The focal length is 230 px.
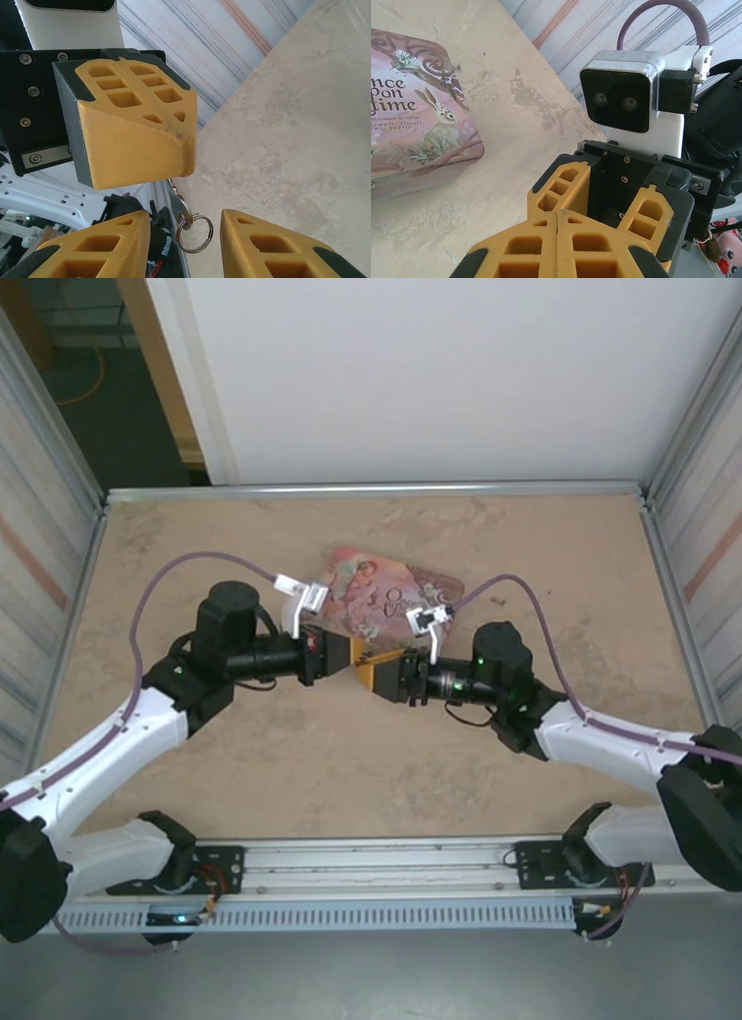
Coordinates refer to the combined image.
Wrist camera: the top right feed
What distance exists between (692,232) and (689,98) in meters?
0.08

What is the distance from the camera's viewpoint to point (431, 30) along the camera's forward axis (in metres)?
0.43

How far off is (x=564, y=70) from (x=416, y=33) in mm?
442

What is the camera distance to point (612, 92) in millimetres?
116

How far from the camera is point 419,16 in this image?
0.43 meters

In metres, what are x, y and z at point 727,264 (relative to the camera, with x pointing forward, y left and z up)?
(0.756, -0.579, -0.418)

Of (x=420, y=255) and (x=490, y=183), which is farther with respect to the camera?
(x=490, y=183)

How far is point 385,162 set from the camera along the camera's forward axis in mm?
199

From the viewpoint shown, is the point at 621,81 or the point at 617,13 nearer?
the point at 621,81

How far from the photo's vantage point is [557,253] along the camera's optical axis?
0.198 feet

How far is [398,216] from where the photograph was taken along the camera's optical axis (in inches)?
10.06

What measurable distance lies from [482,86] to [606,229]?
43.0 cm

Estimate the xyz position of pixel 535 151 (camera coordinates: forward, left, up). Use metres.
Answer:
(0.459, 0.039, -0.025)

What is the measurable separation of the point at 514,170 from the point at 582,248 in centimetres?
33.7

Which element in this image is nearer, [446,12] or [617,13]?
[446,12]

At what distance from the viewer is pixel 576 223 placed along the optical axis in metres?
0.08

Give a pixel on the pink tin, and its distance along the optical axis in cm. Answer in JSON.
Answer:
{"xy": [411, 111], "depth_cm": 23.8}

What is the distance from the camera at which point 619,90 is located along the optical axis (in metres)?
0.11
